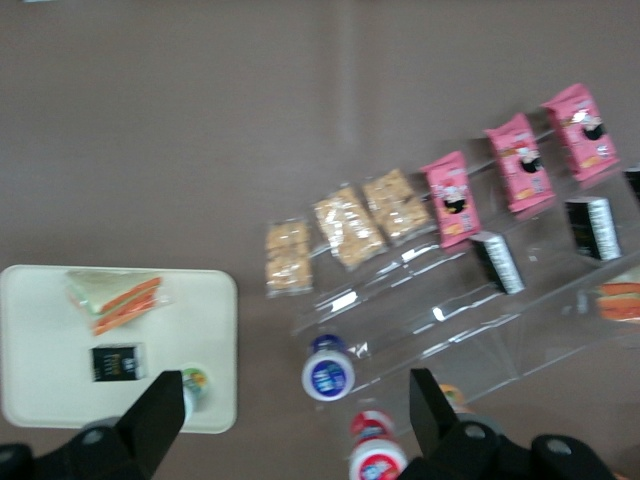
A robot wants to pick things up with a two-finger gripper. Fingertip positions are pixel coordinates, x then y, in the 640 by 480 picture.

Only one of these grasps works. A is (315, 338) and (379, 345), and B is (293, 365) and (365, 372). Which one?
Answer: B

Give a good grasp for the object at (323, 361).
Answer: [[297, 366], [361, 369]]

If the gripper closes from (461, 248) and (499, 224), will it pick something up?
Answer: Yes

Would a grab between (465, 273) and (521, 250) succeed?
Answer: Yes

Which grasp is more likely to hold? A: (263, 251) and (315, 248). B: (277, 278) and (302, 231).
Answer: A

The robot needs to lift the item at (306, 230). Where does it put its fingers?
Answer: [[263, 257], [316, 253]]

